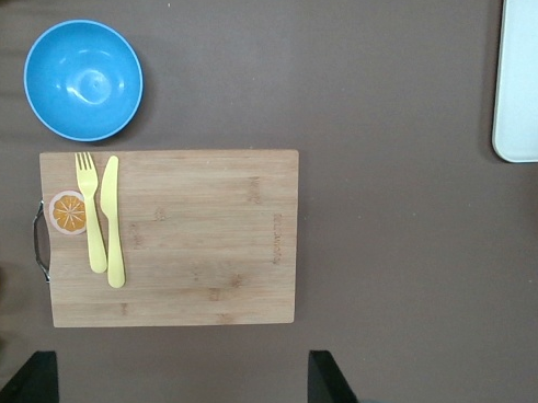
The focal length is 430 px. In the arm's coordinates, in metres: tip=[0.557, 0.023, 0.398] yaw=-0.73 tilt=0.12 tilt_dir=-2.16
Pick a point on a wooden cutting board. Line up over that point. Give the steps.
Wooden cutting board: pixel (174, 237)
Where the gripper would land: (197, 186)
Error right in the picture ≈ -0.031 m
Error up in the picture ≈ -0.066 m
Picture right, in the arm's axes = (cos(yaw), sin(yaw)) = (cos(-0.73), sin(-0.73)) = (0.745, -0.667)
Picture up, in the arm's axes = (-sin(yaw), cos(yaw)) = (0.667, 0.745)
Move = error right * picture right + error up * picture up = -0.031 * (0.745, -0.667) + (-0.066) * (0.667, 0.745) = (-0.067, -0.028) m
Goal = tip + move = (0.557, 0.023) + (-0.067, -0.028) = (0.490, -0.005) m
Length of the move = sqrt((-0.067)^2 + (-0.028)^2) = 0.073 m
Lined up before the move (within 0.02 m)? 0.073 >= 0.02, so no
